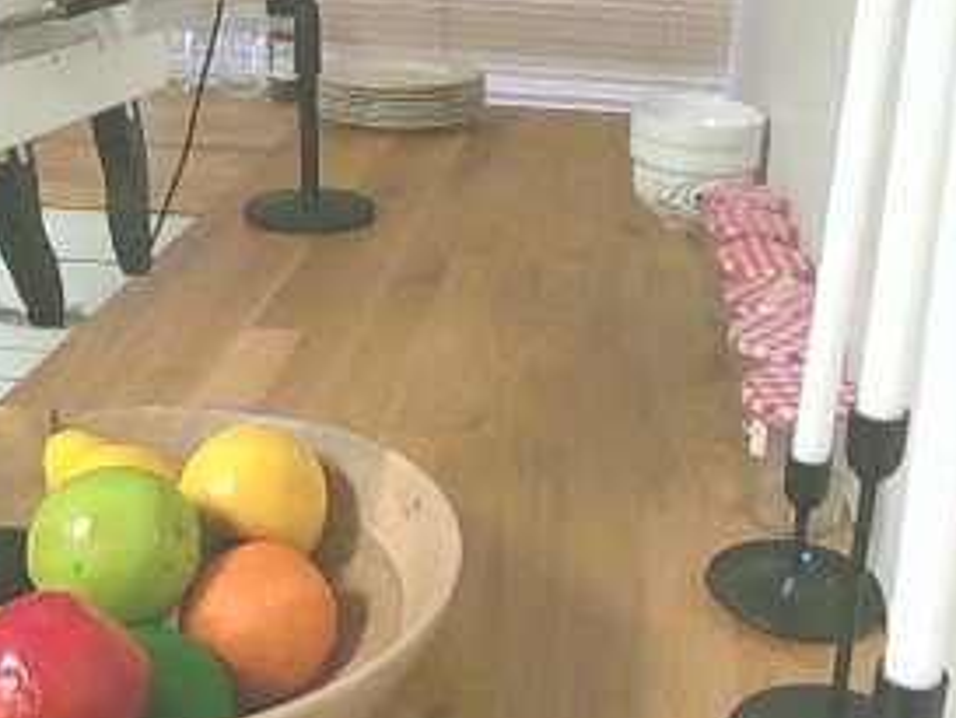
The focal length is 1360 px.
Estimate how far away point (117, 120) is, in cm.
75.3
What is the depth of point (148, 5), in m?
0.77
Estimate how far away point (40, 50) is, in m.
0.67
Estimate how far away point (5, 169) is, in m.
0.66
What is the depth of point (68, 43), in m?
0.69
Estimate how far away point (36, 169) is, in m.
0.68
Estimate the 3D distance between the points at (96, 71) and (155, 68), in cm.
6.2
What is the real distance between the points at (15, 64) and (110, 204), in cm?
13.5
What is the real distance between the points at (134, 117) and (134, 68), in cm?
2.9
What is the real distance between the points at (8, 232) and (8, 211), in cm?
1.2
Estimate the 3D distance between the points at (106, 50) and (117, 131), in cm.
4.9
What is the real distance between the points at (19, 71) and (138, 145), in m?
0.12
